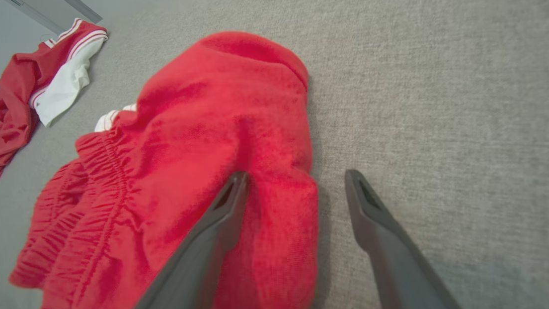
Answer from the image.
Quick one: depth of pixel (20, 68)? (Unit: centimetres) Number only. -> 30.5
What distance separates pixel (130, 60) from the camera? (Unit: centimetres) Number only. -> 25.0
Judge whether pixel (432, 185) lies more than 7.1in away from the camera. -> No.
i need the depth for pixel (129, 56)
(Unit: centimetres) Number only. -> 25.7
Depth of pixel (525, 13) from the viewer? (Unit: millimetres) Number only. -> 90
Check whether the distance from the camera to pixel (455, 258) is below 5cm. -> No.
